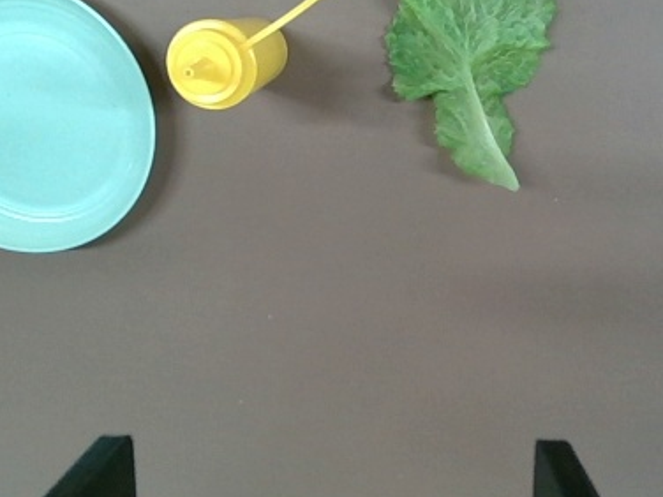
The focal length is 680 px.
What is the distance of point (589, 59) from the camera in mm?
468

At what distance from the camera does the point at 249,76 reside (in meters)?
0.36

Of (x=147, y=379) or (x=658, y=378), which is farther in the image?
(x=147, y=379)

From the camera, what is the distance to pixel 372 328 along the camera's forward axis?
21.65 inches

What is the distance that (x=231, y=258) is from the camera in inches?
21.33

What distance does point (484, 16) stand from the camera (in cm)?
45.3

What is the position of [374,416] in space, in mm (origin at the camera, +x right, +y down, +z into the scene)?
(37, 139, 575)

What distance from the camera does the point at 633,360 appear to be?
537mm

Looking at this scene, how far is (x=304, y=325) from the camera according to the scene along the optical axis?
0.55 m

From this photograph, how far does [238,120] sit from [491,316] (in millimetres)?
247

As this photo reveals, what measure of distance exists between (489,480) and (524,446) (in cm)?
4.4

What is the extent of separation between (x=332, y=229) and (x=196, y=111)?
13.4cm

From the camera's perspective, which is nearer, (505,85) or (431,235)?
(505,85)

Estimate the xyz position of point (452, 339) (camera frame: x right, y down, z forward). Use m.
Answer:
(0.097, 0.072, 0.546)

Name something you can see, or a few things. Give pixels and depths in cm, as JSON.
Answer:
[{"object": "green lettuce leaf", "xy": [469, 46], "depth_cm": 45.5}, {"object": "yellow squeeze bottle", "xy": [224, 60], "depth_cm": 34.7}, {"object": "mint-green plate", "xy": [14, 113], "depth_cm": 51.3}]

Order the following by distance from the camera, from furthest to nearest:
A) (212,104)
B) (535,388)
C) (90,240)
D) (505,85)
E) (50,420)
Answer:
(50,420) → (535,388) → (90,240) → (505,85) → (212,104)

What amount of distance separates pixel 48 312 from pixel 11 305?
0.03m

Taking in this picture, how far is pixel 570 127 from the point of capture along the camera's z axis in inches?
19.09
